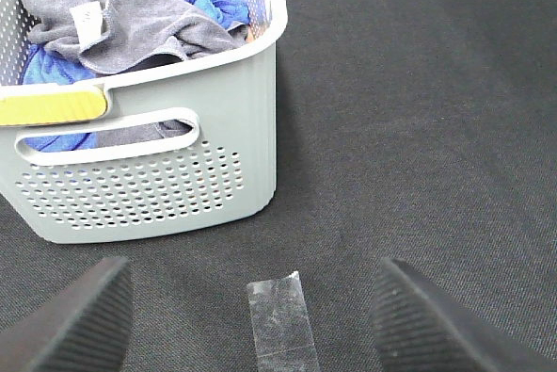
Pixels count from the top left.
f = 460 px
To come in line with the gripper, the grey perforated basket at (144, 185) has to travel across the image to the right.
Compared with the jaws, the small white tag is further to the left in the image.
